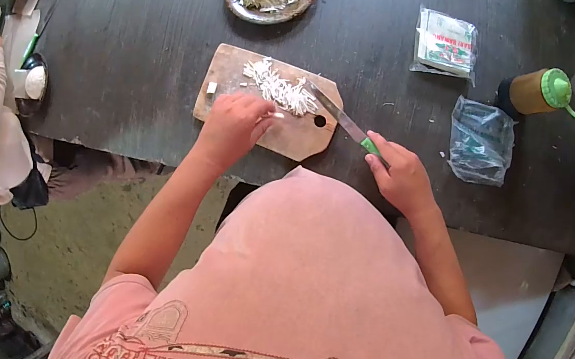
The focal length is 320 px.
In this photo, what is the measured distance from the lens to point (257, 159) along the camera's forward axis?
0.62 meters

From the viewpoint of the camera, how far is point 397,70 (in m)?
0.55

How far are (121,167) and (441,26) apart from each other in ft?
4.20

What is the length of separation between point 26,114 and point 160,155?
0.55 m

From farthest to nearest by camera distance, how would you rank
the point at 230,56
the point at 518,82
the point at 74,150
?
the point at 74,150 → the point at 230,56 → the point at 518,82

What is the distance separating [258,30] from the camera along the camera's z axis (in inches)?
22.84

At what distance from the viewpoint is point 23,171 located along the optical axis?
0.72m

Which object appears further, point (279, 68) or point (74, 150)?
point (74, 150)

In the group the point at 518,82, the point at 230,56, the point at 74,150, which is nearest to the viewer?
the point at 518,82

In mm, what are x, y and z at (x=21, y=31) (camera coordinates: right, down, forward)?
(-900, -521, 709)

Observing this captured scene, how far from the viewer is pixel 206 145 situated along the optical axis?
0.47m

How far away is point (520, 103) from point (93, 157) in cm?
123.8

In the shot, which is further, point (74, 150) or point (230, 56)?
point (74, 150)

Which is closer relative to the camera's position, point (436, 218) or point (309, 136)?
point (436, 218)

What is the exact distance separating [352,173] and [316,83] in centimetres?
17.9

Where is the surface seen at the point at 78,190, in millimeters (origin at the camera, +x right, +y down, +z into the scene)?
(-759, 38, 973)

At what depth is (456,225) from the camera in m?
0.56

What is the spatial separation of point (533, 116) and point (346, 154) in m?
0.43

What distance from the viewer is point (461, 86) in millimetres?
537

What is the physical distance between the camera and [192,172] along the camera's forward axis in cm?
46.0

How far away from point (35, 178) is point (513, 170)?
130.6cm

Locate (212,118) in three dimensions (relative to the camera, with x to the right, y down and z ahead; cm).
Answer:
(-11.9, -9.9, 49.4)

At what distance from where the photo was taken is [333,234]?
35.3 centimetres
